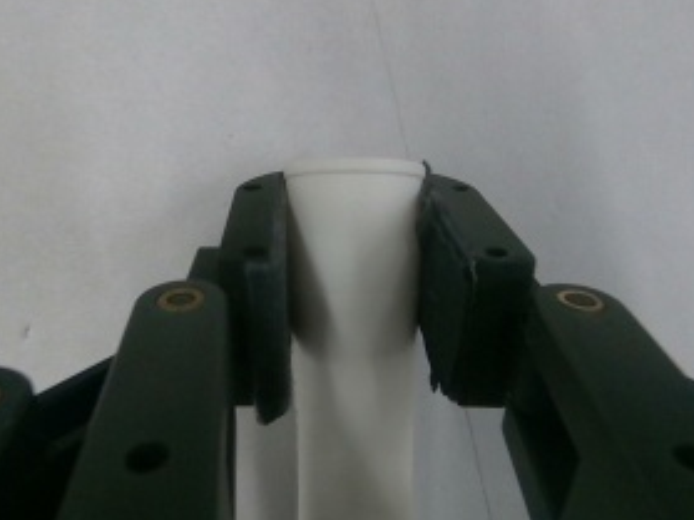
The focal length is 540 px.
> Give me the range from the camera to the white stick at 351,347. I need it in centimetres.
roughly 9.8 centimetres
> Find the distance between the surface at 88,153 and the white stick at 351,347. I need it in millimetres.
roughly 66 millimetres
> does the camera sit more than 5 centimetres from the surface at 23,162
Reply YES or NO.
YES
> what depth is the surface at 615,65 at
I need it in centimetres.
roughly 11.8 centimetres
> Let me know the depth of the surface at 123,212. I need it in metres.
roughly 0.107 metres
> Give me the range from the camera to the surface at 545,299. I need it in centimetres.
roughly 8.1 centimetres
